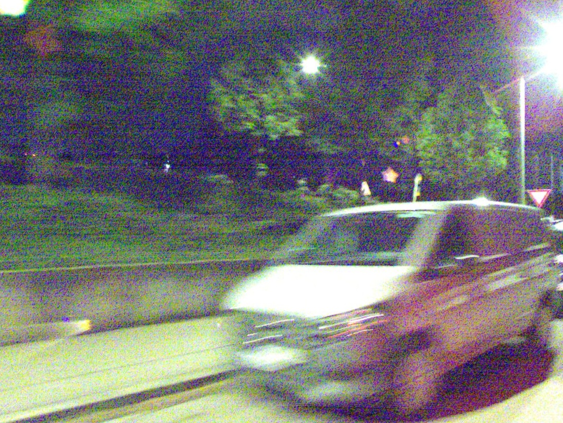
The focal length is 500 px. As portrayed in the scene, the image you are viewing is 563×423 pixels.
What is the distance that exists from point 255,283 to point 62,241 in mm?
3969

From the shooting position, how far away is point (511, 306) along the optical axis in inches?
232

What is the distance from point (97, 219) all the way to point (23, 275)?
2115 mm

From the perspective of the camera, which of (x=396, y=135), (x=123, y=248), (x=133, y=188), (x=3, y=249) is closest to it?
(x=3, y=249)

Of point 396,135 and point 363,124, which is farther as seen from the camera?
point 396,135

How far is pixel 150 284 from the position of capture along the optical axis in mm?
7554

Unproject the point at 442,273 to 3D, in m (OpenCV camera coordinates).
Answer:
(1.49, 0.55, 4.83)

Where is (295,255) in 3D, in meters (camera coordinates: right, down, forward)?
(0.15, 0.47, 5.63)

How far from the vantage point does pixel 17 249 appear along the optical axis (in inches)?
271

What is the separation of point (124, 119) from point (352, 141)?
8495mm

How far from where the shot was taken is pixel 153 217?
9.37 metres

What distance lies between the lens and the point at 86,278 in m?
6.81

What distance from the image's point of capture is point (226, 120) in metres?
20.4

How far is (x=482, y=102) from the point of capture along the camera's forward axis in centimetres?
2448

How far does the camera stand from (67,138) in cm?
1018

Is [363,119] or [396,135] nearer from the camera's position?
[363,119]

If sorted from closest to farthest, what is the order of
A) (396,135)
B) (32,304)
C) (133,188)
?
(32,304)
(133,188)
(396,135)

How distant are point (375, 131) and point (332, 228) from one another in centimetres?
1276

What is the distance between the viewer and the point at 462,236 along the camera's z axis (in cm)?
565

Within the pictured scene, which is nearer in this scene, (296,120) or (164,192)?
(164,192)

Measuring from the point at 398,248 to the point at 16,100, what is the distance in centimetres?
898

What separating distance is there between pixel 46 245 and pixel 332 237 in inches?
174

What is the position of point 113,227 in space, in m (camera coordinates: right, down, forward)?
(-2.83, 0.26, 8.22)
